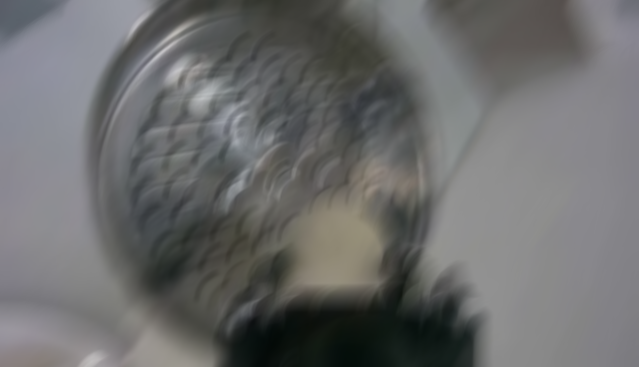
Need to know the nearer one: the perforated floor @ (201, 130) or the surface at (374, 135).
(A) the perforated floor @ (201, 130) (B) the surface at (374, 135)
A
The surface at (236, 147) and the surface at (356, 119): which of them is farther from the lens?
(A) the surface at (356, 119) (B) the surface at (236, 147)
A
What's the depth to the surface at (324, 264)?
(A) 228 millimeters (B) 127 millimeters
A
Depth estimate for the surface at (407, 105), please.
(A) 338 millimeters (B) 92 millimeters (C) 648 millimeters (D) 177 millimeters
A
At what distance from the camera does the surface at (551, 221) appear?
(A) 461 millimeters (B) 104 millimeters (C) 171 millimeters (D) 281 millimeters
A
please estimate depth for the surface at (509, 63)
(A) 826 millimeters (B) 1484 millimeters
A
